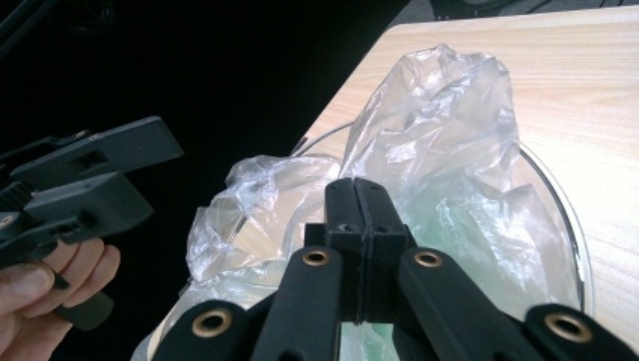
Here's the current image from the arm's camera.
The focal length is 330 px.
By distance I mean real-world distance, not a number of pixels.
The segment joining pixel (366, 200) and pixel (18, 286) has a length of 0.187 m.
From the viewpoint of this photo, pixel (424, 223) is 0.142 m away.
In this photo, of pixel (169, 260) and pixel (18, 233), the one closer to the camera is pixel (18, 233).
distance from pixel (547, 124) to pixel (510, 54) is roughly 0.109 m
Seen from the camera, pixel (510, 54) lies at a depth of 0.352 m.
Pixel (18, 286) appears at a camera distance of 0.167 m.
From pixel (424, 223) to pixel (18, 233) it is 0.167 m.
